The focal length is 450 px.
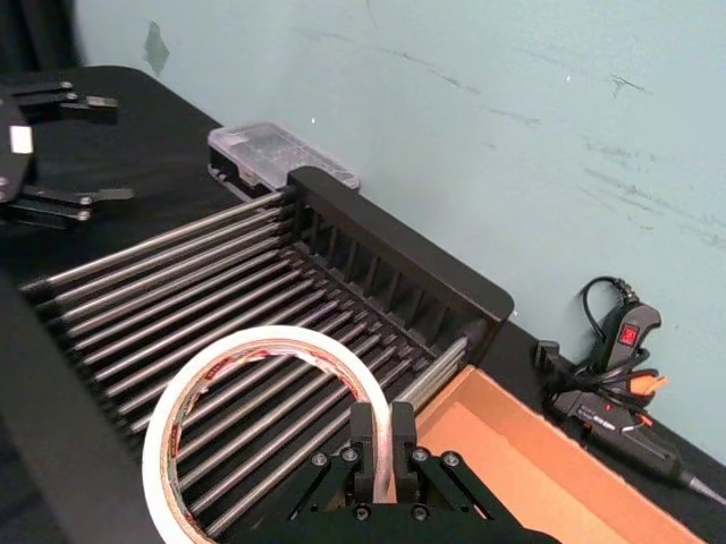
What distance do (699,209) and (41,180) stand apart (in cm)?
57.8

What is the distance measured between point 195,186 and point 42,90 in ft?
0.666

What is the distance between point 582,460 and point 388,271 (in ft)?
0.610

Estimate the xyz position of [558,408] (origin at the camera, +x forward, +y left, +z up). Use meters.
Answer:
(0.334, -0.145, -0.098)

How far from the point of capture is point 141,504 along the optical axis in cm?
17.4

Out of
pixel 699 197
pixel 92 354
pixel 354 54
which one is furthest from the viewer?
pixel 354 54

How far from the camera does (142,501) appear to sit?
0.175 m

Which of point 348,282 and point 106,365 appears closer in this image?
point 106,365

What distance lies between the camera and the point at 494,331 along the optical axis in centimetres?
29.7

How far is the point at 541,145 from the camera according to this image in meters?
0.336

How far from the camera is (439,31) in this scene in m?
0.357

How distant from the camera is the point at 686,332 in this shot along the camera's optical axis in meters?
0.318

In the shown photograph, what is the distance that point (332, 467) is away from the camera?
5.87 inches

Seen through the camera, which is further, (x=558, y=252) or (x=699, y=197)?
(x=558, y=252)

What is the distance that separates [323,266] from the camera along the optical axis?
0.401 metres

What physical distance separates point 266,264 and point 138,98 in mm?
414

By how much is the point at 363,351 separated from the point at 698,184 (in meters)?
0.251

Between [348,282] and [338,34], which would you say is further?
[338,34]

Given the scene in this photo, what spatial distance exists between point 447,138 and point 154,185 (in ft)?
1.036

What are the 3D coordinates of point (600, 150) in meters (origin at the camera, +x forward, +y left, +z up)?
(0.309, -0.164, 0.090)

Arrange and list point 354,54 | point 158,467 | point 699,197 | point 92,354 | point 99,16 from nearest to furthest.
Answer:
point 158,467 → point 699,197 → point 92,354 → point 354,54 → point 99,16

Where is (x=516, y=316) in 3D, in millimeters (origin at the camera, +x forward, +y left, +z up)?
(416, -141, -36)

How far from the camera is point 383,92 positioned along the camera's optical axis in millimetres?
419
